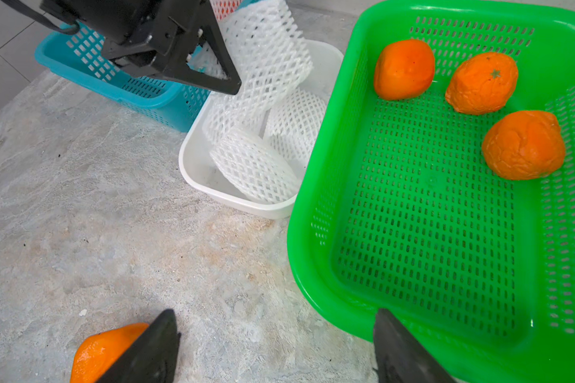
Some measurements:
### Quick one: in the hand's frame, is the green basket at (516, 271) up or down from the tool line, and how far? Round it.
down by 0.12 m

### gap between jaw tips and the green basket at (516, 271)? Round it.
0.31 m

